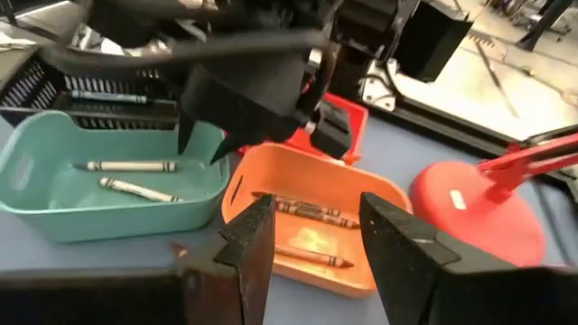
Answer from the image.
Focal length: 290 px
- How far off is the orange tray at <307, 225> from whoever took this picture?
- 291 millimeters.
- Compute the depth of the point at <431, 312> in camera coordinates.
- 62 millimeters.
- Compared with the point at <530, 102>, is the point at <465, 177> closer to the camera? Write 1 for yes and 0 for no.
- 1
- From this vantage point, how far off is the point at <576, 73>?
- 3346 millimeters.
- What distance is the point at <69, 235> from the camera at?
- 214 millimeters.
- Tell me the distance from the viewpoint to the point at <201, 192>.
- 287 millimeters.
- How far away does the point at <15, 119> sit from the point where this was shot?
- 250 millimeters.
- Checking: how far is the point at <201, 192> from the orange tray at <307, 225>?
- 109 millimeters.
